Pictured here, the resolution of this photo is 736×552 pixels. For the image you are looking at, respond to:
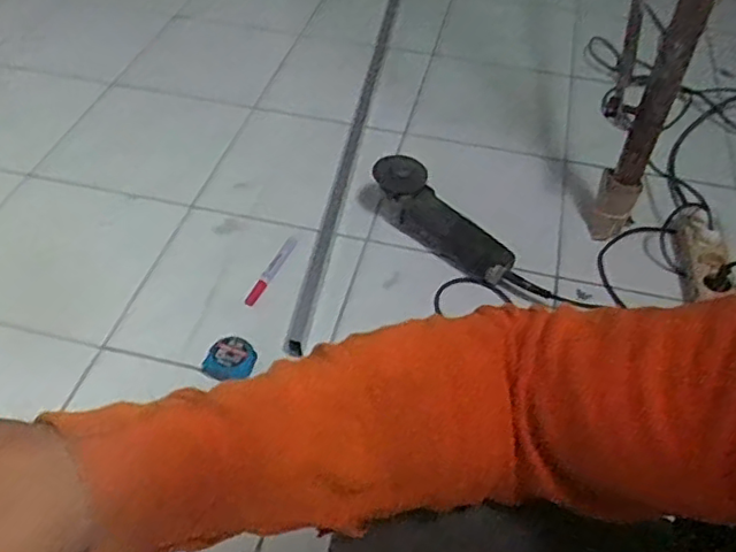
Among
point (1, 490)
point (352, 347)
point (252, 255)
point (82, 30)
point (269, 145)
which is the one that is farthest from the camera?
point (82, 30)

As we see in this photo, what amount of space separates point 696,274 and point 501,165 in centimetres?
41.9

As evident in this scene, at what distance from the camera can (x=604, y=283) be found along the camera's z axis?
3.309 ft

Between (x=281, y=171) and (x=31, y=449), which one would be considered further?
(x=281, y=171)

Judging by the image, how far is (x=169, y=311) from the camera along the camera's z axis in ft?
3.318

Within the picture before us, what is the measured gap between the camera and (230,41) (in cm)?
167.1

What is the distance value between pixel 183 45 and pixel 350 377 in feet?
5.114

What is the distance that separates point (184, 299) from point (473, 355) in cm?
74.3

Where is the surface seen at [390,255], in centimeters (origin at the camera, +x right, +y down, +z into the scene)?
(3.5, -3.1, 107.8)

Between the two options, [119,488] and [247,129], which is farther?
[247,129]

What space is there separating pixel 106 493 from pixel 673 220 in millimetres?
980

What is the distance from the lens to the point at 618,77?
1370 millimetres

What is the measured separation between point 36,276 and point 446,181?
758mm

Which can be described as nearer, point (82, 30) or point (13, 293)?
point (13, 293)

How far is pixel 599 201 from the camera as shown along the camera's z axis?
41.24 inches

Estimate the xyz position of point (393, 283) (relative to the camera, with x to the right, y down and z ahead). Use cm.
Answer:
(4.0, 1.2, 107.2)

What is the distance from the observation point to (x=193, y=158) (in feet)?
4.692

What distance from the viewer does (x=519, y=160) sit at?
1251 millimetres

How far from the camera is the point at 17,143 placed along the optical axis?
5.009 ft

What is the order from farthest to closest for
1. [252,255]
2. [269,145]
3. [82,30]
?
[82,30] → [269,145] → [252,255]

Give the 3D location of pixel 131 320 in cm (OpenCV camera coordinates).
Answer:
(-33.9, 6.4, 99.1)

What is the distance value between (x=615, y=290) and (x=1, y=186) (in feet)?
3.429

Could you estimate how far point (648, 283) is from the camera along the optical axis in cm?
100.3
